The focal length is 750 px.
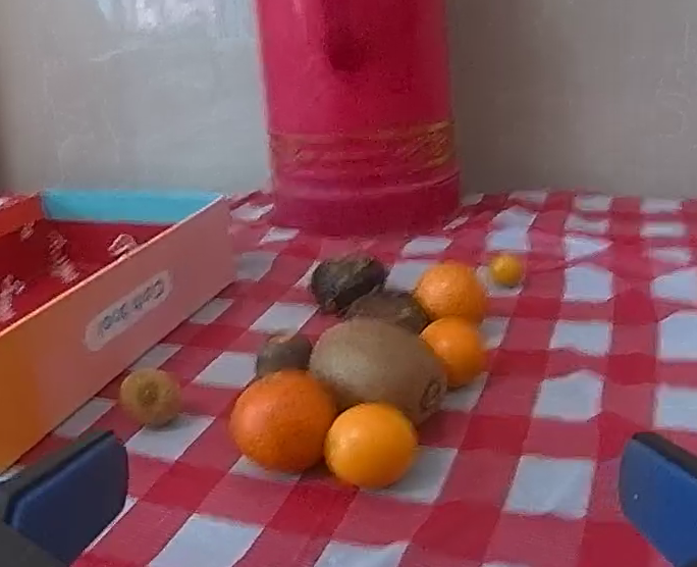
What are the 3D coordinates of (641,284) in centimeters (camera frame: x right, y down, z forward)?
(17.1, 0.1, 42.2)

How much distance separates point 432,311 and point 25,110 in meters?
0.640

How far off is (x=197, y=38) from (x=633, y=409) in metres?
0.566

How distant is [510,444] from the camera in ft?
0.984

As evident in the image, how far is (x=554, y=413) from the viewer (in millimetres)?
317

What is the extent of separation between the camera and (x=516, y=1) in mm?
595

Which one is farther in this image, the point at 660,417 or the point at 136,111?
the point at 136,111

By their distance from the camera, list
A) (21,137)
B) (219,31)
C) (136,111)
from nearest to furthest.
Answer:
(219,31), (136,111), (21,137)

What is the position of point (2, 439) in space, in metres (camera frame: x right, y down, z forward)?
(-0.153, 0.069, 0.306)

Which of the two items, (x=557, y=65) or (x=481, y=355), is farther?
(x=557, y=65)

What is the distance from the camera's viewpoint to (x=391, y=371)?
29.8cm

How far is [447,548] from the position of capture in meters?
0.246

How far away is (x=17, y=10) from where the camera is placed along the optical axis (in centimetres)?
77.4

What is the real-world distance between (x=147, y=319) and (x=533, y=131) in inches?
14.95

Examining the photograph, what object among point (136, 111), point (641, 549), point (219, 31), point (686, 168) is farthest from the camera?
point (136, 111)

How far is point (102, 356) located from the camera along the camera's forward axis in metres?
0.371

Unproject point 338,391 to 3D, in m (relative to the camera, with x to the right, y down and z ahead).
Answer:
(-0.004, 0.043, 0.300)

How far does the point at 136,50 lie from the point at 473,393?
563mm

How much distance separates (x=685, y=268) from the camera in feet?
1.417

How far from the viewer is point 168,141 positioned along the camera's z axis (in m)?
0.761

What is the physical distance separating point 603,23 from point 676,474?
1.816 ft

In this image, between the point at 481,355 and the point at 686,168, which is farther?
the point at 686,168

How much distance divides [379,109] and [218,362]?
0.223 meters
